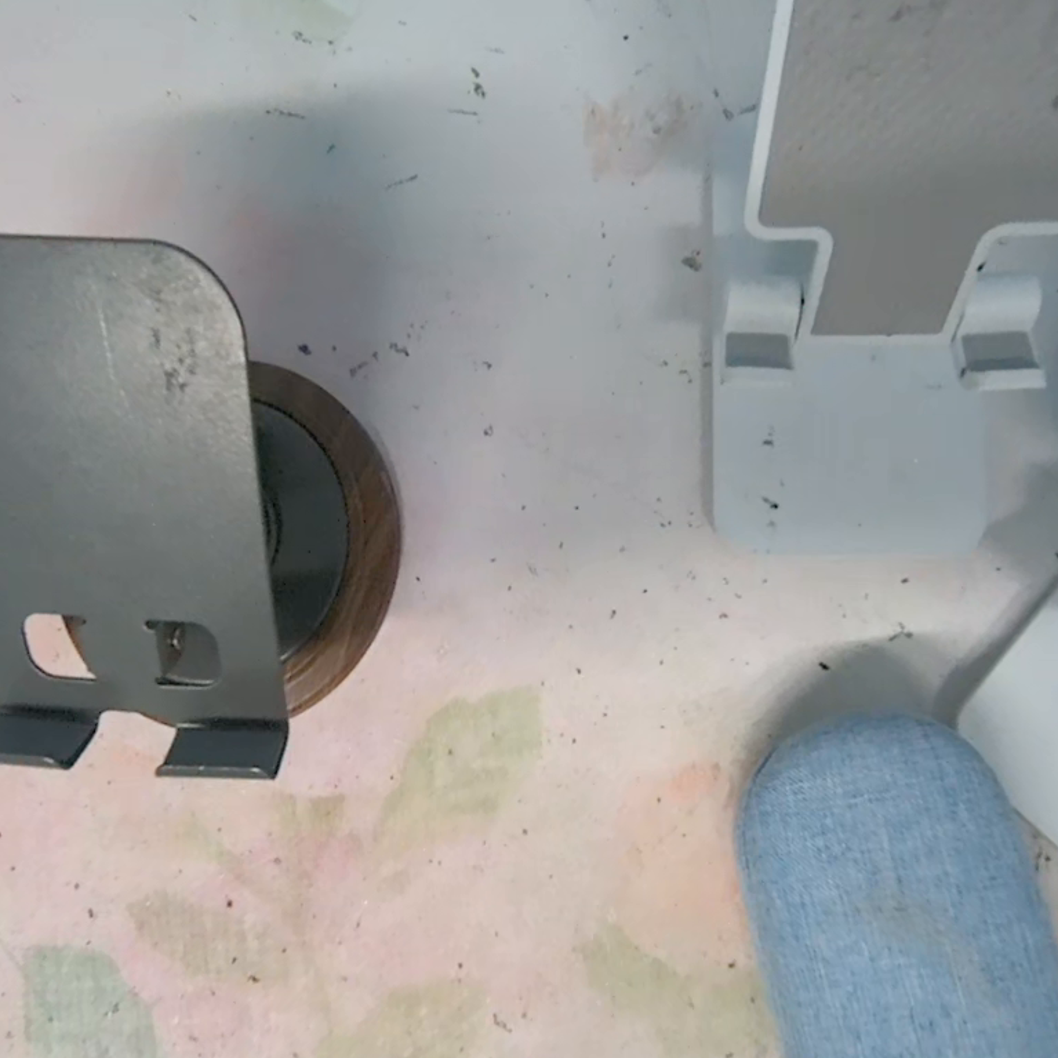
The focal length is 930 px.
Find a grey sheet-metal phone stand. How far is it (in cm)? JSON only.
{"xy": [149, 506], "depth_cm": 18.0}
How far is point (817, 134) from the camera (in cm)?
16.8
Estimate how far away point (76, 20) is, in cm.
27.5
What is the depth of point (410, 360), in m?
0.255
